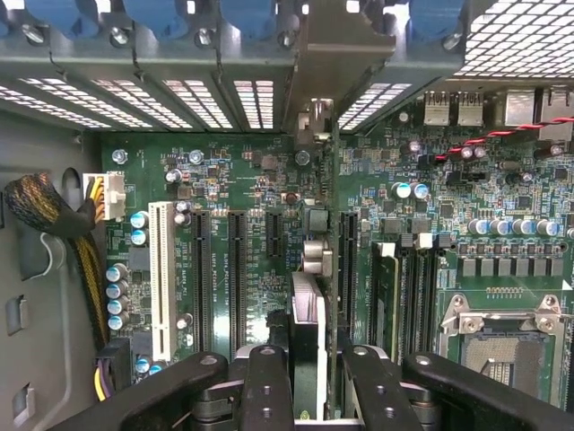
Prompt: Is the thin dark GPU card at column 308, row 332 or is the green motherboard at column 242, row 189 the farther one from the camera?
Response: Probably the green motherboard.

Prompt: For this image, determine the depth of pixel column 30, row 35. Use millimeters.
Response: 82 mm.

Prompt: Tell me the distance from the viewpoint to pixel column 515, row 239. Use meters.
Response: About 0.204 m.

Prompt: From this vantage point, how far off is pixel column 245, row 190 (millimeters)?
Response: 197 mm.

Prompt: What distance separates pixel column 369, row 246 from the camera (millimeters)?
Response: Looks like 202 mm.

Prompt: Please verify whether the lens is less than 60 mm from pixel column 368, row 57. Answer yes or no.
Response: No

